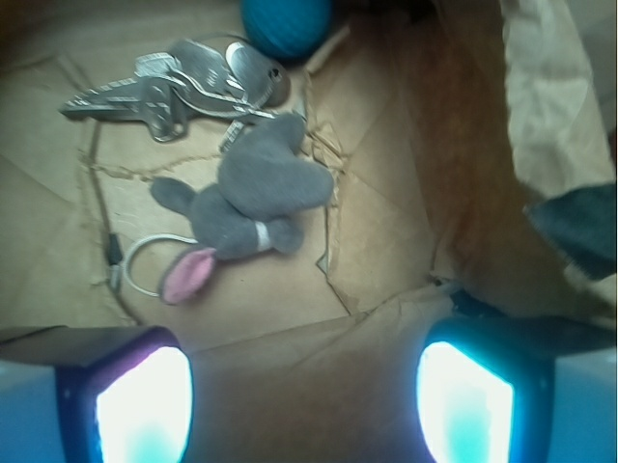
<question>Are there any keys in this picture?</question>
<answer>Yes, there is a bunch of keys lying on the brown paper.</answer>
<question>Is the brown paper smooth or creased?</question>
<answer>Creased and torn</answer>
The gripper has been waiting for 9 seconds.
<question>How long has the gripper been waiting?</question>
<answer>The gripper has been waiting for 9 seconds.</answer>
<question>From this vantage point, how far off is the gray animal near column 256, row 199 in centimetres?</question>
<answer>approx. 12.8 cm</answer>
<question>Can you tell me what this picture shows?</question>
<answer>A gray plush animal, a bunch of metal keys and a blue ball rest on creased brown paper, with two glowing gripper fingers in the foreground.</answer>
